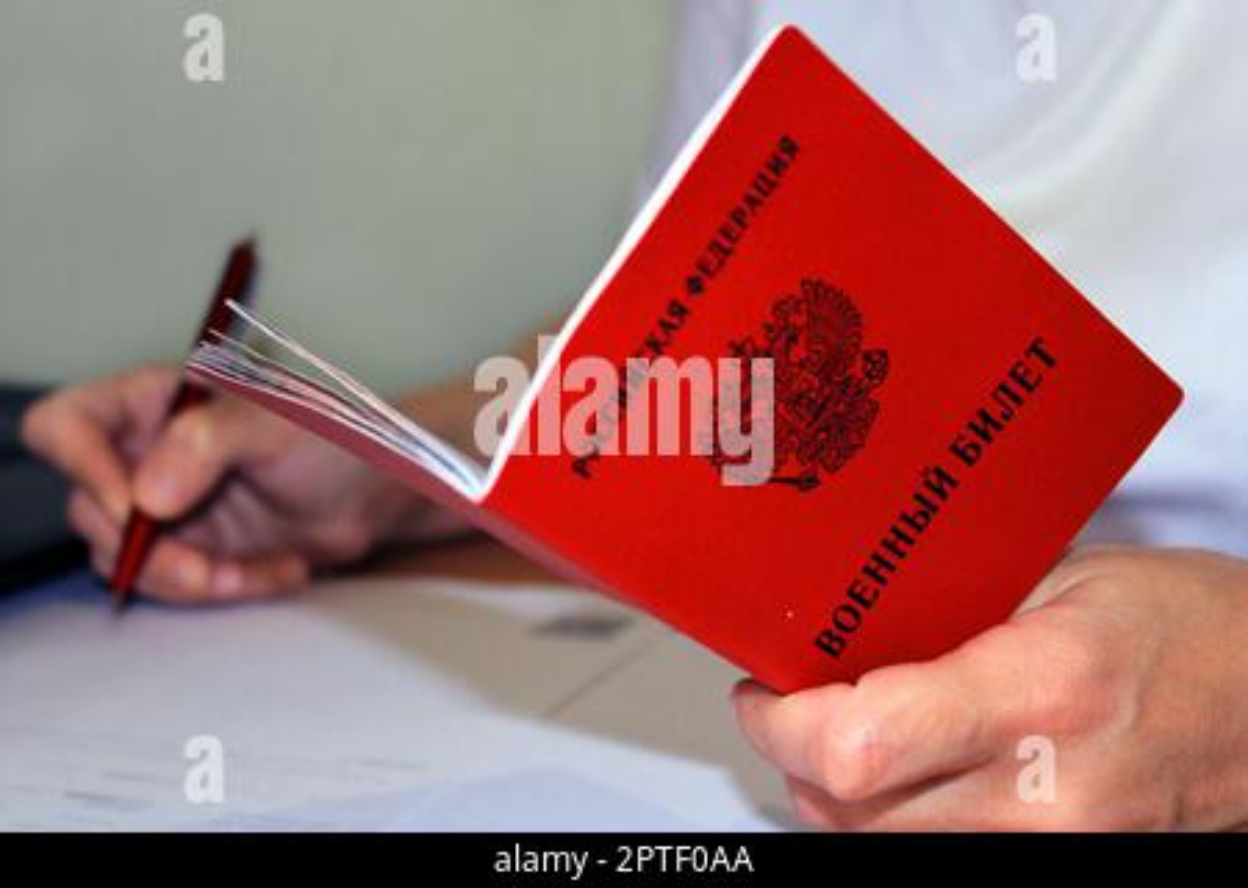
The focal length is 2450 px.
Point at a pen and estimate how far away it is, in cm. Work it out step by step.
Position in the image: (181, 403)
Edge pixels: (115, 609), (248, 240)
Apparent span = √((248 − 115)² + (609 − 240)²) = 392 px
Real span ≈ 11.5 cm
Distance = focal length × real span ÷ apparent span = 2450 × 11.5 ÷ 392 = 71.9 cm
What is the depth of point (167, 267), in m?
0.856
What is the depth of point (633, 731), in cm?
59.2
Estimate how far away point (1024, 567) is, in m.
0.496
